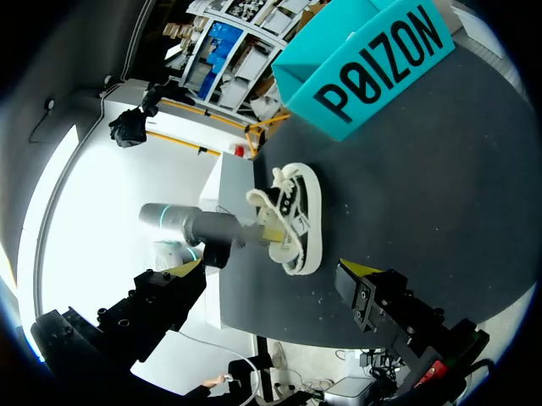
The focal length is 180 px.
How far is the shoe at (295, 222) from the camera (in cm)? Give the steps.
True size ≈ 23.5 cm
Opposite edges: (274, 169), (315, 271)
Size in pixels = √((315 - 274)² + (271 - 169)²) = 110 px
Depth = focal length × true size / size in pixels = 180 × 23.5 / 110 = 38.5 cm
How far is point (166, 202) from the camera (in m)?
1.632
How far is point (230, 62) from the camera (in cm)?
174.8
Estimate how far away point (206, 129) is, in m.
2.139
